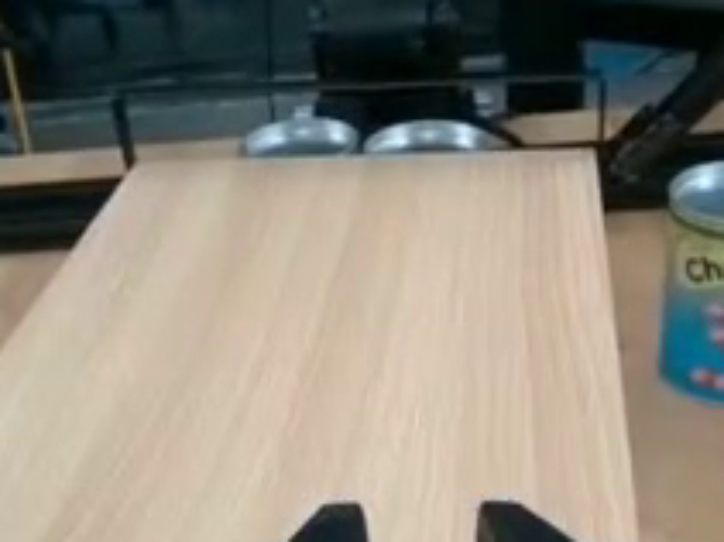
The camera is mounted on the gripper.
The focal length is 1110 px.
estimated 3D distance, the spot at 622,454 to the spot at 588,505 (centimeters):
2
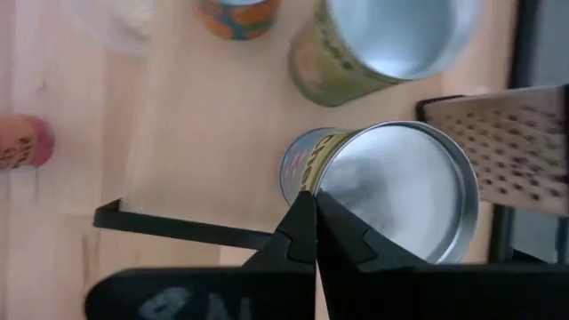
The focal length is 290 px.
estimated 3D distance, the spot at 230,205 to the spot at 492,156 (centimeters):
27
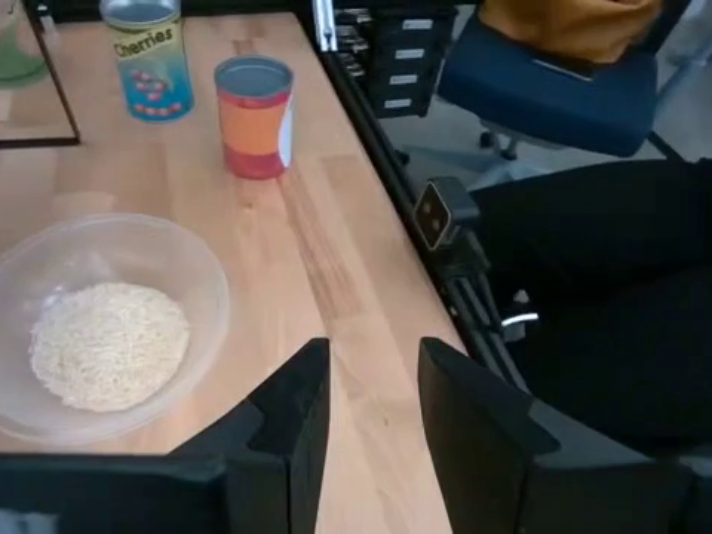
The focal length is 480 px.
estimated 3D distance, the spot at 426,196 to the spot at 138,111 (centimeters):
30
